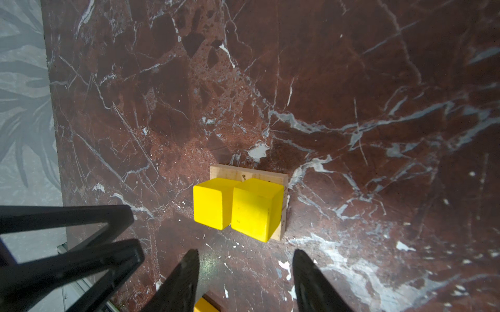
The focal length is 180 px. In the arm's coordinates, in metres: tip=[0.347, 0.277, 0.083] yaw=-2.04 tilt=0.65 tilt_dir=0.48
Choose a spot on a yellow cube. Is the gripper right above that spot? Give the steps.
Yellow cube: at (257, 196)
Where the gripper would land: (264, 233)
Gap right in the picture ~ -0.005 m
Gap up in the picture ~ 0.023 m
Picture right, in the arm's axes = (cos(yaw), sin(yaw)) = (cos(-2.04), sin(-2.04)) = (-0.452, -0.892)
Picture up, in the arm's axes = (-sin(yaw), cos(yaw)) = (0.892, -0.452)
Move = gap right * picture right + gap up * picture up = -0.005 * (-0.452, -0.892) + 0.023 * (0.892, -0.452) = (0.023, -0.006) m
Target = tip + move = (0.347, 0.277) + (0.023, -0.006) = (0.370, 0.271) m
Length of the move = sqrt(0.023**2 + (-0.006)**2) = 0.024 m
Lined up (within 0.02 m)? 0.024 >= 0.02, so no
